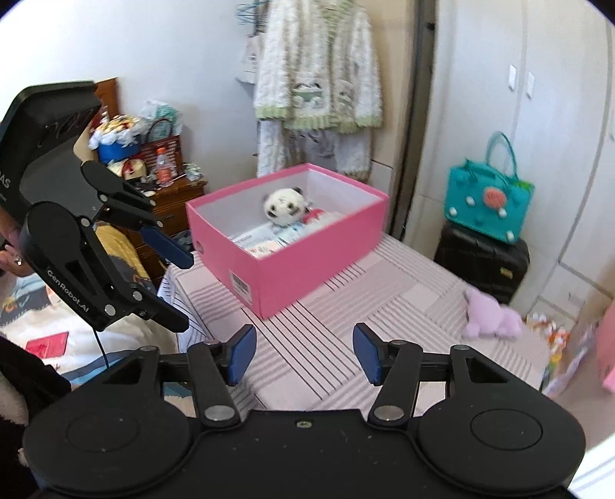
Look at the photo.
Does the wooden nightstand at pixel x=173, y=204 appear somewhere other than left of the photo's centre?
no
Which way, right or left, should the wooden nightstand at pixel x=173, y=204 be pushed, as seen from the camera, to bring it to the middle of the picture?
right
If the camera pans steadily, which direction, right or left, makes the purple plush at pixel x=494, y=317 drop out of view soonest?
left
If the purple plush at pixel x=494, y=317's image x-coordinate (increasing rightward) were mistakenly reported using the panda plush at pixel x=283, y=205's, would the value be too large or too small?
too small
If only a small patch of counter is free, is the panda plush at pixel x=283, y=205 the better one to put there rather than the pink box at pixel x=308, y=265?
yes
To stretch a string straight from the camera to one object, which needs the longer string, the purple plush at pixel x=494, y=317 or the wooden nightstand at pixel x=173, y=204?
the wooden nightstand
